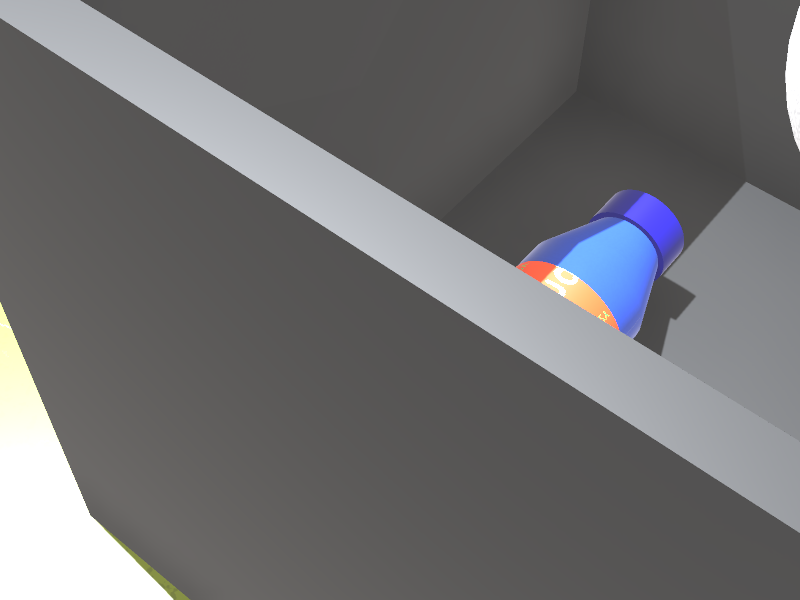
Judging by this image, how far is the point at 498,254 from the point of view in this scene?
1.465 ft

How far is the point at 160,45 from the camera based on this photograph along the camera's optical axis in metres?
0.28

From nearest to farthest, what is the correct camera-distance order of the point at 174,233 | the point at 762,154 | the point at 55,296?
the point at 174,233
the point at 55,296
the point at 762,154

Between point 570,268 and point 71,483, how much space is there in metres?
0.17

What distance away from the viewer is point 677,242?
16.33 inches

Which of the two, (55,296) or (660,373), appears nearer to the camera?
(660,373)

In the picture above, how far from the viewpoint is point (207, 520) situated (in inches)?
11.92

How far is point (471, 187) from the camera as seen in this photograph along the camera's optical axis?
0.46 metres

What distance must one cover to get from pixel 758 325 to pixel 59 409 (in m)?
0.23

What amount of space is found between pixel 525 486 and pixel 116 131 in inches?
3.26

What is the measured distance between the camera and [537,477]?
0.18 meters

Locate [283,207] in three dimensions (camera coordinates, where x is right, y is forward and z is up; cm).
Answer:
(-1.6, 17.4, 1.3)

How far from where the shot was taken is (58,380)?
31.0cm

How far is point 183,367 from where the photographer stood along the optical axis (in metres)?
0.24

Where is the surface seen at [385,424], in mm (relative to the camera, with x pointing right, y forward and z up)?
(-2, 198, -20)

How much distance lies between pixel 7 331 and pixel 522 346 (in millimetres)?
311

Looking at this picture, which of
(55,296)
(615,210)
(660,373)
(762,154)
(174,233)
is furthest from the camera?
(762,154)

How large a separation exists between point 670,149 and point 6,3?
32.6 centimetres

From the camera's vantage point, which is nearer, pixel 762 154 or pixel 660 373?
pixel 660 373

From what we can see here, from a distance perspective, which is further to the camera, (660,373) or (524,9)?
(524,9)

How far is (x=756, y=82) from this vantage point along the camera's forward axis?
434mm

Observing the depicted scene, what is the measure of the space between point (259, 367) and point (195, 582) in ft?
0.51

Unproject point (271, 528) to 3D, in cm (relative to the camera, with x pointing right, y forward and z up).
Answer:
(-2.8, 27.3, -5.0)
